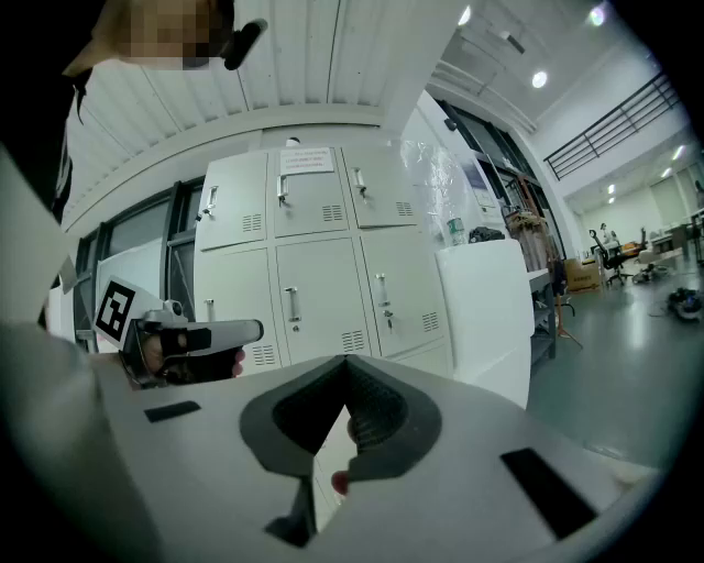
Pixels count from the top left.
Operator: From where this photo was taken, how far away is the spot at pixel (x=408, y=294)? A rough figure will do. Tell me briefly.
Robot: Relative to the camera, the spot at pixel (x=408, y=294) sits at a depth of 572 millimeters.
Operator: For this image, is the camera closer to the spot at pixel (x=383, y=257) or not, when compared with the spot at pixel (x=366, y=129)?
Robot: yes
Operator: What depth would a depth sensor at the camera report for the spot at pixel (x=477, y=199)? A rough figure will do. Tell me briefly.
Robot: The range from the camera to the spot at pixel (x=477, y=199) is 1319 millimeters.
